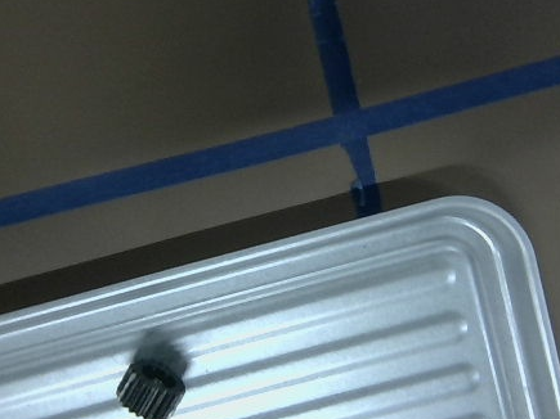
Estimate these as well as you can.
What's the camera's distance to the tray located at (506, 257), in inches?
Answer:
8.4 in
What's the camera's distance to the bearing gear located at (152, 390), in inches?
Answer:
8.2 in
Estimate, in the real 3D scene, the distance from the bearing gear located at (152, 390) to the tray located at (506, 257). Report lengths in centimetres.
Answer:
13.4 cm
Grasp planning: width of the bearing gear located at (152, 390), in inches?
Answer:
0.9 in
